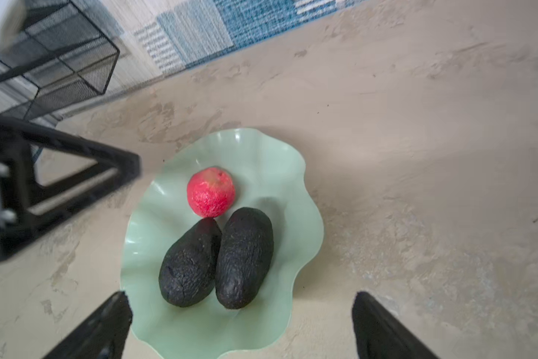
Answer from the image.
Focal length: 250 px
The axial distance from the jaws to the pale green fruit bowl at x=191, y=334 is 7.6 cm.
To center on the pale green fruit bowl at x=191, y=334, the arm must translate left.
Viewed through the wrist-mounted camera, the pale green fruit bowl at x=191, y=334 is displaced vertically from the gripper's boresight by 13.9 cm down.
